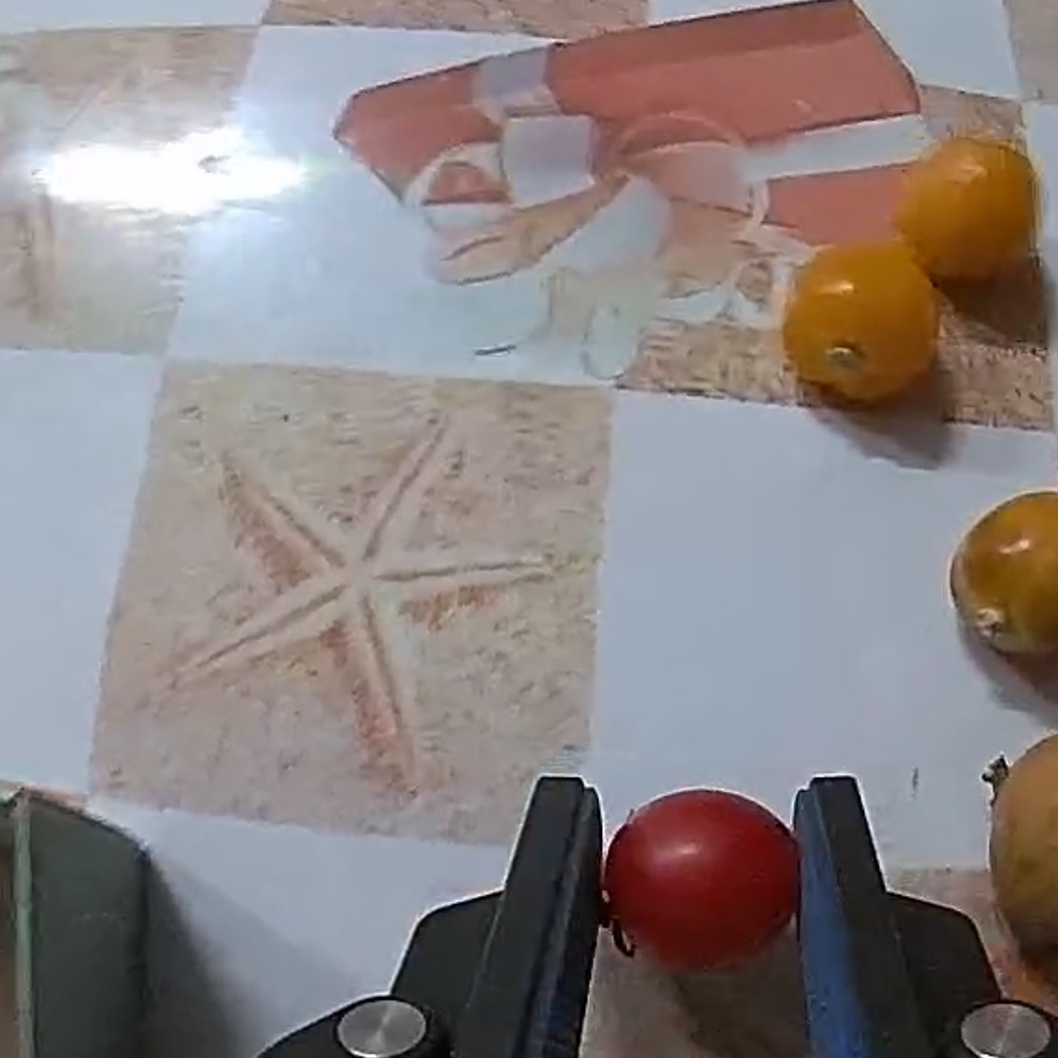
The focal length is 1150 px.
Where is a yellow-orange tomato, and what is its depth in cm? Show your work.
Pixel: (856, 326)
Endpoints: (781, 322), (939, 322)
Size in the image = 939 - 781 = 158 px
Physical size ≈ 2.2 cm
Distance = focal length × physical size / size in the image = 1150 × 2.2 / 158 = 16.0 cm
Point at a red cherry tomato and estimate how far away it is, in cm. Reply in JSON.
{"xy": [701, 871], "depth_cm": 11.4}
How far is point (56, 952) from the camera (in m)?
0.10
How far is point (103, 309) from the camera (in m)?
0.15
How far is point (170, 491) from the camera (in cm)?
14.7
